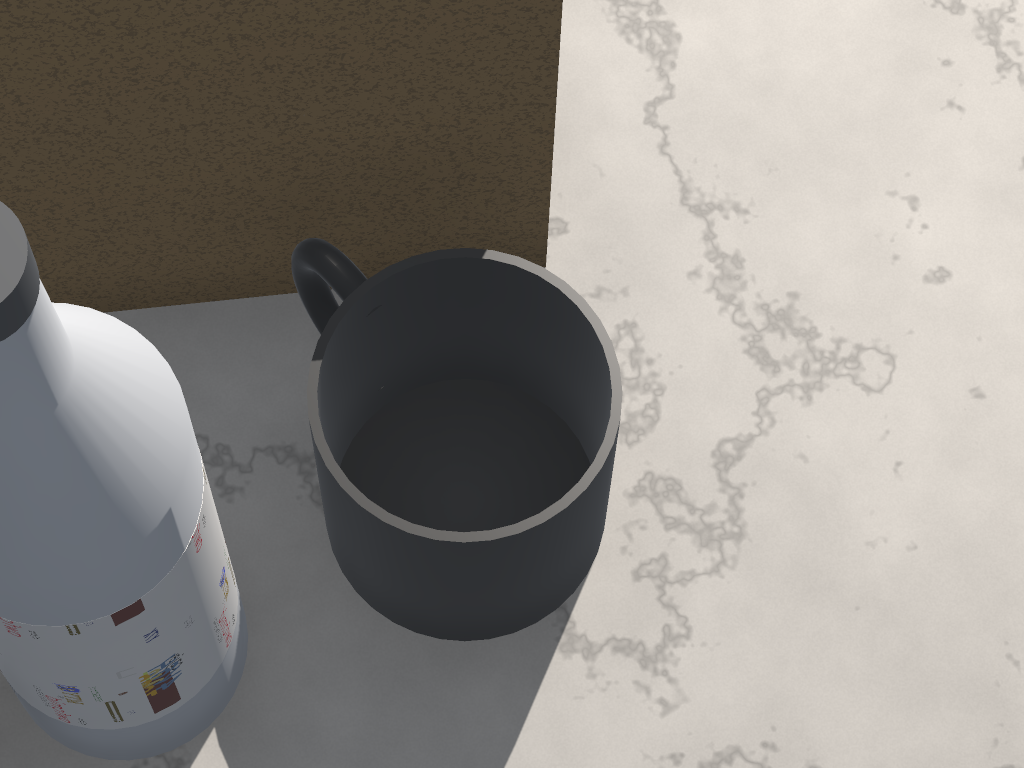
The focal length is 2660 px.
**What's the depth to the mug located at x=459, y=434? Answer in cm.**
Around 86.6 centimeters

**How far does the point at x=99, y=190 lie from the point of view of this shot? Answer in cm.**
Around 80.0 centimeters

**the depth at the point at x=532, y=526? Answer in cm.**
Around 75.2 centimeters

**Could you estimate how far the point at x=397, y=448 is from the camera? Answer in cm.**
Around 86.4 centimeters

